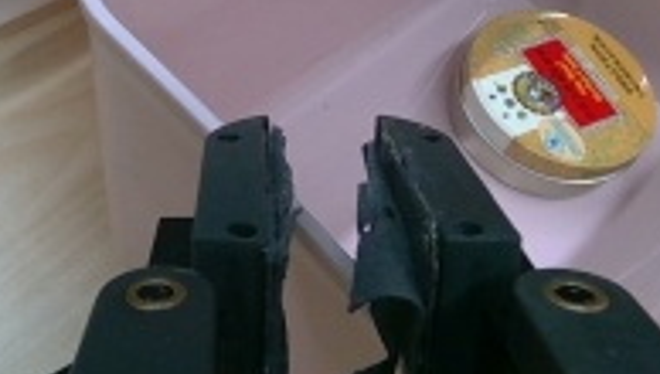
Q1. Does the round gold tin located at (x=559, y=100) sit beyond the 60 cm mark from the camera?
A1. no

